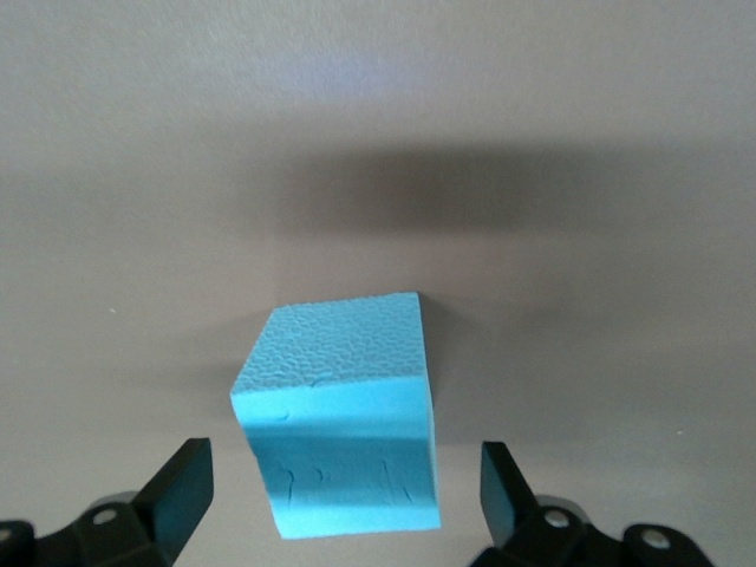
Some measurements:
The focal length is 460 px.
What's the distance from the claw tips to the light sky-blue foam cube at 340,415?
a: 3.2 centimetres
b: 1.6 centimetres
Answer: a: 3.2 centimetres
